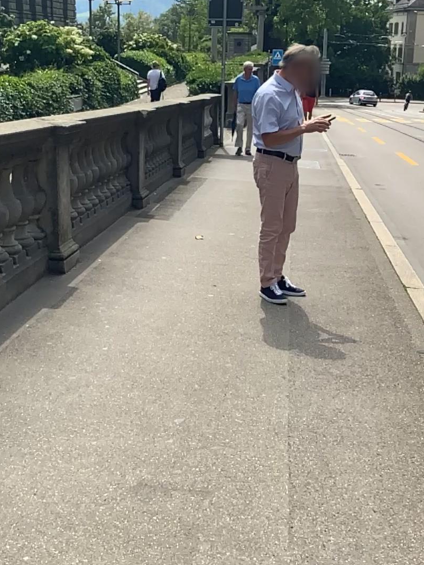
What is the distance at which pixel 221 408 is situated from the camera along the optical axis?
3750 mm

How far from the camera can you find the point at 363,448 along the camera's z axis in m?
3.43

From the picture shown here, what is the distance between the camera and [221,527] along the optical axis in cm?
279

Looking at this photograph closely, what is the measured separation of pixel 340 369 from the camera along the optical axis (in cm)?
432

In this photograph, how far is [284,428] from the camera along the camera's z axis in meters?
3.58

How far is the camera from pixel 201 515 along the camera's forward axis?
2.85 metres

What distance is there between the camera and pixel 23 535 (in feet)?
8.69

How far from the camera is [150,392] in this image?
3867 mm

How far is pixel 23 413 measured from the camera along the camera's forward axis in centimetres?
354
